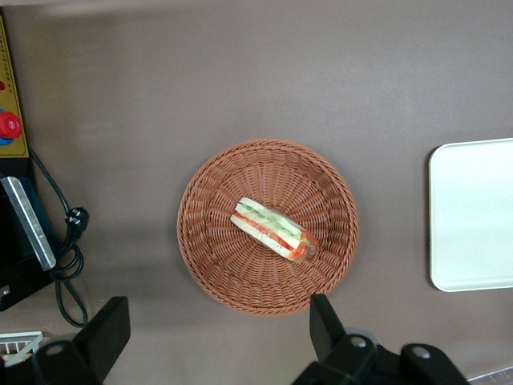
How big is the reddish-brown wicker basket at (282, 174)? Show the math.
Real size ≈ 29.3 cm
Edge pixels: (177, 227), (357, 227)
Size in the image = 357 - 177 = 180 px
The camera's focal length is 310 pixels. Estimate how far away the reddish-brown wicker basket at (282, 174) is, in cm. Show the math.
Distance from the camera = focal length × real size / size in the image = 310 × 29.3 / 180 = 50.5 cm
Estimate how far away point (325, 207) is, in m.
0.538
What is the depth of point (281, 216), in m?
0.462
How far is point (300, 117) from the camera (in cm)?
53.1
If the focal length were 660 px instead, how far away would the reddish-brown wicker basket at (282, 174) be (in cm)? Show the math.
Distance from the camera = focal length × real size / size in the image = 660 × 29.3 / 180 = 107.4 cm
